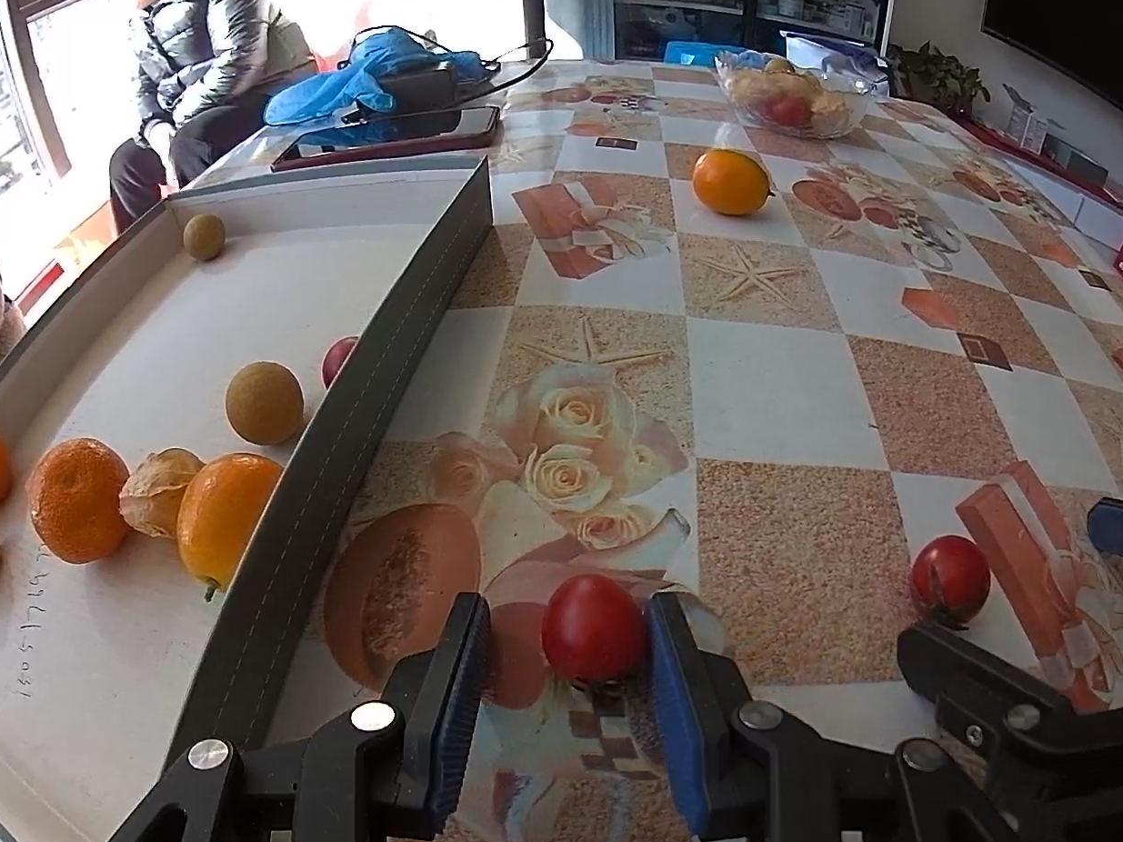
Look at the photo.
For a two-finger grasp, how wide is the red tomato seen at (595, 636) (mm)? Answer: 21 millimeters
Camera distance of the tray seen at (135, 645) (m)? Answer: 0.117 meters
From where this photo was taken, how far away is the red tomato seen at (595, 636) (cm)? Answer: 10.7 centimeters
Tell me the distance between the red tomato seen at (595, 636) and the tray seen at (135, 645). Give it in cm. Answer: 12.8 centimeters
